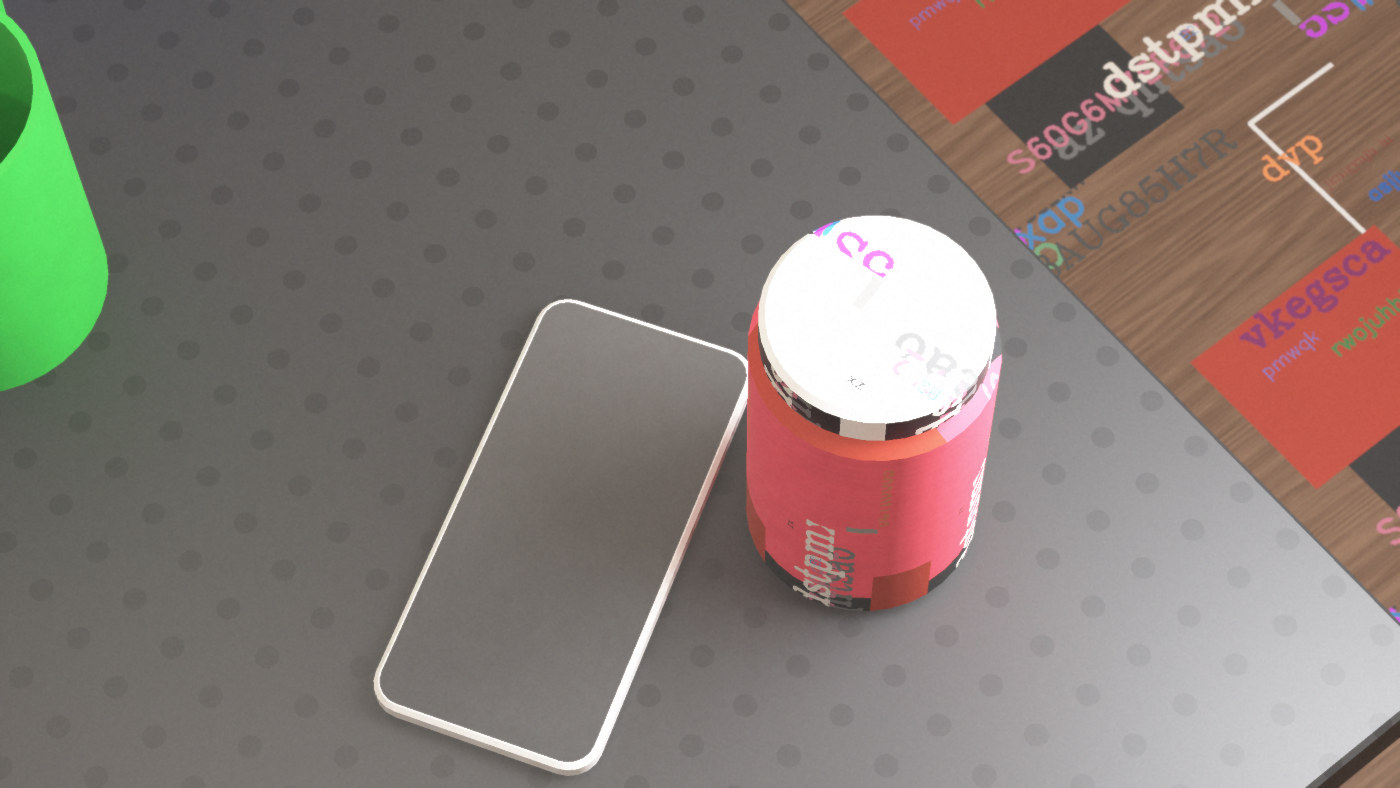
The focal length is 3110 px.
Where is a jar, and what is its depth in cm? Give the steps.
Position in the image: (869, 411)
Edges: (747, 412), (992, 414)
Size in pixels = sqrt((992 - 747)^2 + (414 - 412)^2) = 245 px
Actual size ≈ 7.3 cm
Distance = focal length * actual size / size in pixels = 3110 * 7.3 / 245 = 92.7 cm
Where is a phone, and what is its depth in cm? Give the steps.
Position in the image: (564, 538)
Edges: (458, 490), (673, 579)
Size in pixels = sqrt((673 - 458)^2 + (579 - 490)^2) = 233 px
Actual size ≈ 7.7 cm
Distance = focal length * actual size / size in pixels = 3110 * 7.7 / 233 = 102.8 cm
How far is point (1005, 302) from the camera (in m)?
1.06
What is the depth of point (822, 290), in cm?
90.5
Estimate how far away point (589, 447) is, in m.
1.02
